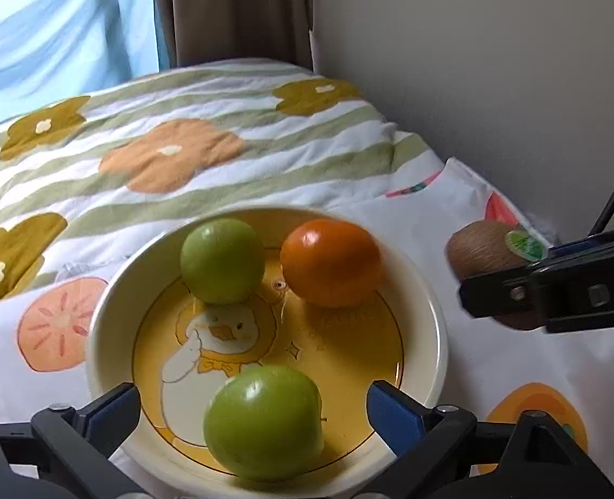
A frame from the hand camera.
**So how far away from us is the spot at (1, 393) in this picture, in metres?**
It's about 0.197 metres away.

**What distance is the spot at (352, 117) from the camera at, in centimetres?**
It's about 81.7 centimetres away.

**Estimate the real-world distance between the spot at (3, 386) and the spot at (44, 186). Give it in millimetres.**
roughly 621 millimetres

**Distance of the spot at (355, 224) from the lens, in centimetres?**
Close to 25.9 centimetres.

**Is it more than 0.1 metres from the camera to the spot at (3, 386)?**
yes

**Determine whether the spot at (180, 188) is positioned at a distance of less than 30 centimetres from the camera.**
no

